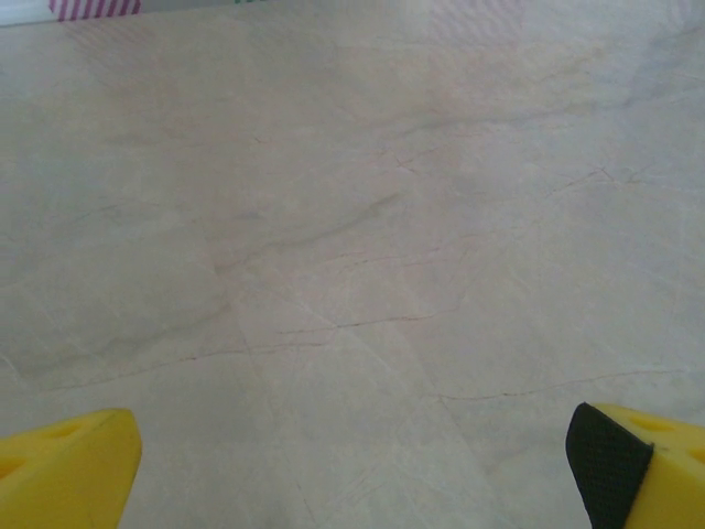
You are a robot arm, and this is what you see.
(1) Compared with the spot at column 563, row 97, is the spot at column 484, row 208 closer to the camera? Answer in JSON.
Solution: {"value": true}
(2) Compared with the spot at column 653, row 158, is the spot at column 205, row 334 closer to the camera? Answer in JSON.
Solution: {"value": true}
(3) Compared with the spot at column 22, row 461, is the spot at column 353, row 283 closer to the camera? Answer in JSON.
Solution: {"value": false}
(4) Quick sanity check: the spot at column 523, row 230 more than 0.4 metres out from the camera? Answer in JSON.
Solution: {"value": false}
